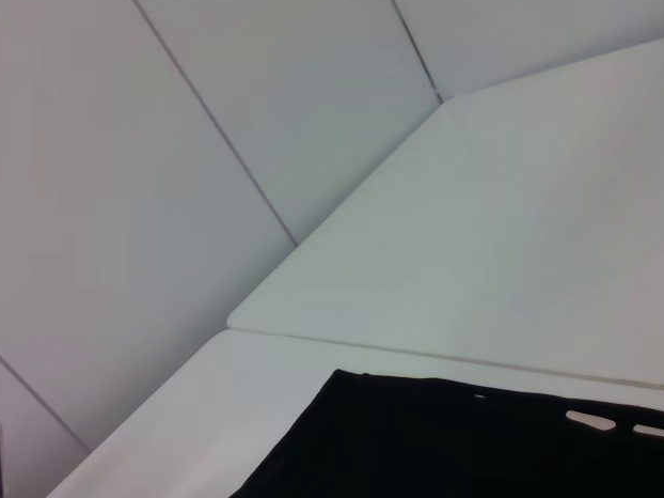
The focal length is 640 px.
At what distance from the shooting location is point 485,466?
0.429 m

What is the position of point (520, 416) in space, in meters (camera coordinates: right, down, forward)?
(0.131, 0.116, 0.451)

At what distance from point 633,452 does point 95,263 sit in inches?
26.66

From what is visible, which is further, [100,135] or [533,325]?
[100,135]

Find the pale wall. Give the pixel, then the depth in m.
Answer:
(154,154), 0.876 m

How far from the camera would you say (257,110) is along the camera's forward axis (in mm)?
959

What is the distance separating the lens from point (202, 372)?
2.609 feet

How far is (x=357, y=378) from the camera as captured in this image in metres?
0.592

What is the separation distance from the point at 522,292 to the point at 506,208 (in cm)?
16.9

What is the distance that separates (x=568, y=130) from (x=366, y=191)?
0.327 m

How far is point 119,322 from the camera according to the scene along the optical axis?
87.0cm

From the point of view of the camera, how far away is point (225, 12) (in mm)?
917

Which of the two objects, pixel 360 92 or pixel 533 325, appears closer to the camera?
pixel 533 325

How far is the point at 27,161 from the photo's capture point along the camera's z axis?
790mm

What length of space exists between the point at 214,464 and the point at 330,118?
0.601m

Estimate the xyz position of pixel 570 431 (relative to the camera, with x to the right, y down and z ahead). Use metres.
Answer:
(0.154, 0.118, 0.418)

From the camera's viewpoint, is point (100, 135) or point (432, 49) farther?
point (432, 49)

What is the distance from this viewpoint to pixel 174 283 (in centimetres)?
91.0
